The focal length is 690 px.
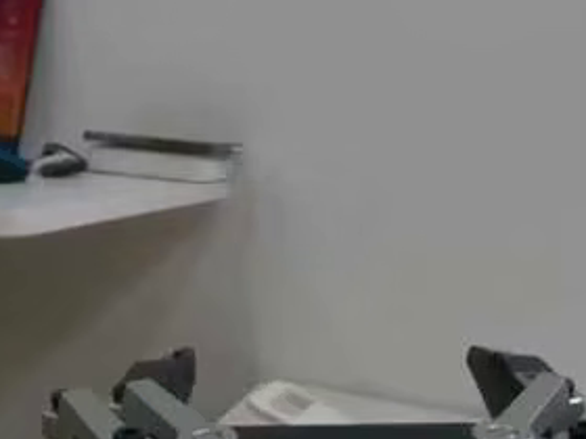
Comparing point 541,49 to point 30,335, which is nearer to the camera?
point 541,49

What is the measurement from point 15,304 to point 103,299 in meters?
0.122

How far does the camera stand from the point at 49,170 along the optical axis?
65.6 cm

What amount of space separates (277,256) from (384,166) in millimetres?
149

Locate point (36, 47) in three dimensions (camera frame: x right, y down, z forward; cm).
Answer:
(-30.1, -20.2, 80.4)

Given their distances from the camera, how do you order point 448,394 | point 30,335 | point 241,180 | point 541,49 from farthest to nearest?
point 30,335, point 241,180, point 448,394, point 541,49

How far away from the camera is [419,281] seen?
0.698 meters

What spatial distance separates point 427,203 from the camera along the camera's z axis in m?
0.688

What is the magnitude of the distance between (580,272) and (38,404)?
63.8cm

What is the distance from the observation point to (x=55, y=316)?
0.826 meters

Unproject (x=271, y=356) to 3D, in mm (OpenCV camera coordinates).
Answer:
(-24, 148, 754)

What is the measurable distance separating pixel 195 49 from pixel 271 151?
141 millimetres

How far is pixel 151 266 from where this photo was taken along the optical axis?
2.573ft

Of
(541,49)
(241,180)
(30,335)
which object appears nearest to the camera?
(541,49)

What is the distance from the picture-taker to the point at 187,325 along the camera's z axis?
77.9 centimetres

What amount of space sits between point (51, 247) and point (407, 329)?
425mm

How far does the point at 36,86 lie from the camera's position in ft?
2.657

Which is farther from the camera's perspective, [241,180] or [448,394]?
[241,180]

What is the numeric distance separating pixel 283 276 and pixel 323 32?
25.9 cm

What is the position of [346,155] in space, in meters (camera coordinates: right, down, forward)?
(0.055, -0.065, 0.708)

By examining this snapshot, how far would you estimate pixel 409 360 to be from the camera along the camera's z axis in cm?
70.9

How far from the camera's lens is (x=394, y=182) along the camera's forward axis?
696 millimetres

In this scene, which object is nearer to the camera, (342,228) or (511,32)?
(511,32)
